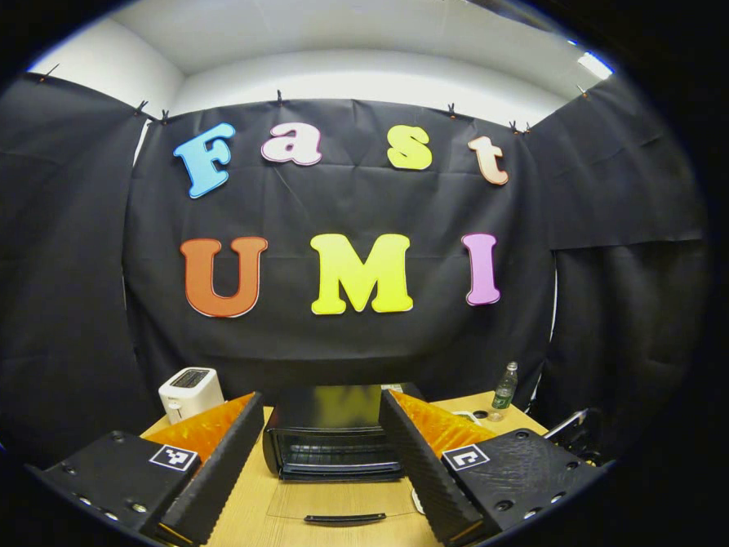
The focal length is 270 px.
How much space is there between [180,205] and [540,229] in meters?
1.359

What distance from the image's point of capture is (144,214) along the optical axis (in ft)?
2.054

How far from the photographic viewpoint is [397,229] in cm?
83.6

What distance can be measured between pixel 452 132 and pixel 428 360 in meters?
1.001

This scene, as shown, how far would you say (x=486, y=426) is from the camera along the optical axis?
0.543 metres

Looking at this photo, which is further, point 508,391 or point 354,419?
point 508,391

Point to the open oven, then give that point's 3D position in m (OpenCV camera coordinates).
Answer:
[333, 433], at (-0.040, 0.295, 0.349)

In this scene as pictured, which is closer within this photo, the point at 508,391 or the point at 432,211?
the point at 508,391

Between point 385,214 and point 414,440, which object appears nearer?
point 414,440

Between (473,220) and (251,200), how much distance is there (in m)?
0.769

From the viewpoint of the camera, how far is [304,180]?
78.3 cm

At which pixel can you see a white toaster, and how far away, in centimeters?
[190, 391], 44.9 centimeters

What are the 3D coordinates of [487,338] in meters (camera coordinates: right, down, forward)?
(0.461, 0.260, 0.855)

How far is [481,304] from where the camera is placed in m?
0.857

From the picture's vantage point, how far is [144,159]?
0.619m

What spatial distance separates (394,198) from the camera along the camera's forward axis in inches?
32.90

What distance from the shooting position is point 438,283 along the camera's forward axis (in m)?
0.835

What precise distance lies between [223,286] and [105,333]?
0.454 metres

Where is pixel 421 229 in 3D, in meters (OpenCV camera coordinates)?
(0.194, -0.168, 0.849)
